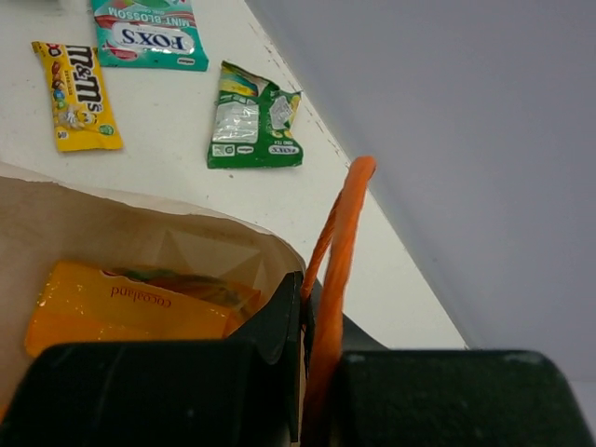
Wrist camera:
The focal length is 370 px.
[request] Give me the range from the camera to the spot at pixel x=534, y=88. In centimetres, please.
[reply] 43.2 centimeters.
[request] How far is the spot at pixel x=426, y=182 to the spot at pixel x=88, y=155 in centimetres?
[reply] 47.4 centimeters.
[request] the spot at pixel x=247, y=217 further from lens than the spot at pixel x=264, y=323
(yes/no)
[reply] Yes.
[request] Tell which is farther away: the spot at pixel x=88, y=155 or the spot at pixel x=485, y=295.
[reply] The spot at pixel x=485, y=295.
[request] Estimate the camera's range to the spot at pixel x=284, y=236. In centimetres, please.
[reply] 51.5 centimeters.
